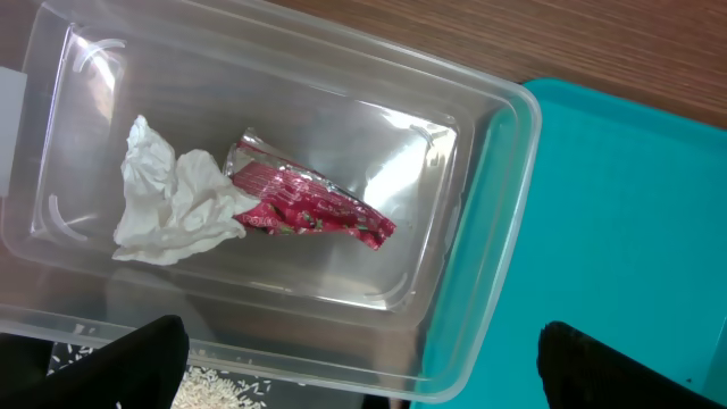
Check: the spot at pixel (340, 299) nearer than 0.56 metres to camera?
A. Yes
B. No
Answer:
A
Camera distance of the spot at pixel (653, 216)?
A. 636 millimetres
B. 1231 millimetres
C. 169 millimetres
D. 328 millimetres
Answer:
D
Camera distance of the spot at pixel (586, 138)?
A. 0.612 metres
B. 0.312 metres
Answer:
B
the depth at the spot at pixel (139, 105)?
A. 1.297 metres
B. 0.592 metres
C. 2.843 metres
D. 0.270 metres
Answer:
D
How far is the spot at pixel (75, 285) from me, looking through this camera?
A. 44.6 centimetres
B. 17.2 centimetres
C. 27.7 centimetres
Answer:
C
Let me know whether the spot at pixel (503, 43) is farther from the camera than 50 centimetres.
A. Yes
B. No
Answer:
B
